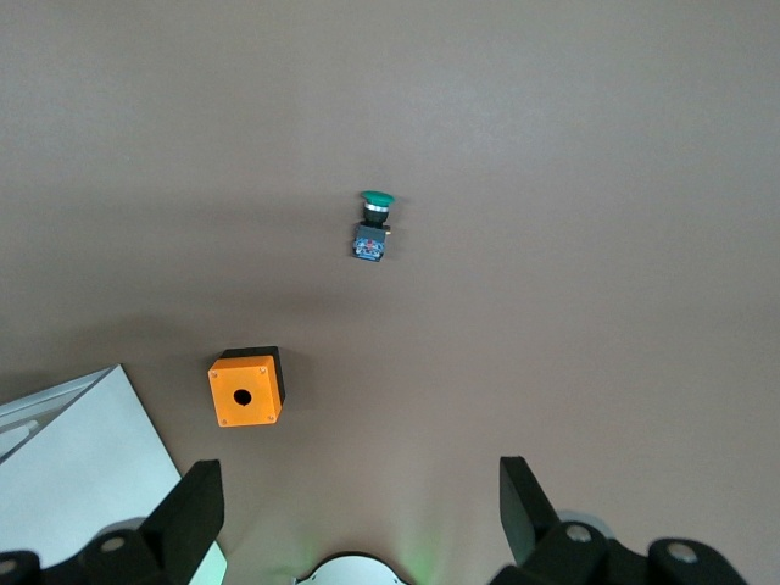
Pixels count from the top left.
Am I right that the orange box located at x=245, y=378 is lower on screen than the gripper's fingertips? no
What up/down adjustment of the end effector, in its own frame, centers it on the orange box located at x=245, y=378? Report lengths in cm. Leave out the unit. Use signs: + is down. 8.7
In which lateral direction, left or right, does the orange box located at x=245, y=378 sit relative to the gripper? left
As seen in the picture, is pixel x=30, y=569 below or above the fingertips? below
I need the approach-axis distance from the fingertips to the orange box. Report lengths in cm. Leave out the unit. 39.3
